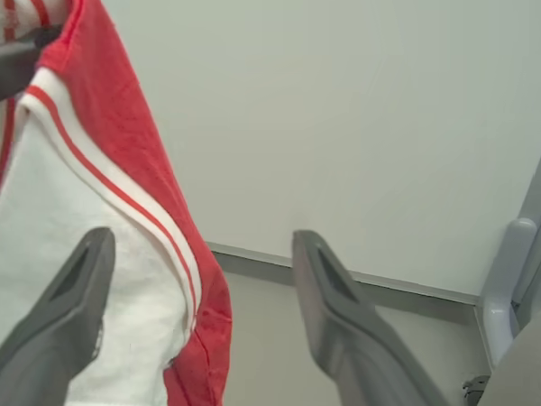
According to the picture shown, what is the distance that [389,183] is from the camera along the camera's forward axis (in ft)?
2.48

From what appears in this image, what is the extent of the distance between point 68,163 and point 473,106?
2.171 feet

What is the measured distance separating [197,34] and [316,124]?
240 mm

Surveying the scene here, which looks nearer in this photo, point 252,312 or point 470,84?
point 470,84

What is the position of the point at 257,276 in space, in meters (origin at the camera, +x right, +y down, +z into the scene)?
(-0.029, 0.153, 0.928)

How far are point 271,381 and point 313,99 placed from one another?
1.459ft

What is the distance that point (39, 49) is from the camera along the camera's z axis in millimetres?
147

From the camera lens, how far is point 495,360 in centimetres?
70.7

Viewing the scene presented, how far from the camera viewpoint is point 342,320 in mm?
86

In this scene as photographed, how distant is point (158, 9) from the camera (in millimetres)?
699

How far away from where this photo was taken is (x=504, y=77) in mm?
661

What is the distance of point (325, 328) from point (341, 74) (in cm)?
65.4

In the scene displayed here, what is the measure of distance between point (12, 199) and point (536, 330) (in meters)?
0.50

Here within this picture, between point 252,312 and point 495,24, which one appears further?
point 252,312

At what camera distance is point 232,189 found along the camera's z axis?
2.681 ft

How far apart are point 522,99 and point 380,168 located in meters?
0.20

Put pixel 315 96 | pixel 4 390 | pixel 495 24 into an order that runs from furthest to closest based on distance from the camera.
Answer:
pixel 315 96
pixel 495 24
pixel 4 390

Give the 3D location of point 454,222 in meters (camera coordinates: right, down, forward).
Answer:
(0.287, 0.031, 0.765)

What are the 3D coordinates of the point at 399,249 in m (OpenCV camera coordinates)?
(0.215, 0.079, 0.804)

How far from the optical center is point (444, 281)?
81.4cm

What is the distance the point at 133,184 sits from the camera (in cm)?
15.5

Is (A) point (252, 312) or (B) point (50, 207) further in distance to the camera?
(A) point (252, 312)

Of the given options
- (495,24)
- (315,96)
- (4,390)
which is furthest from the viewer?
(315,96)
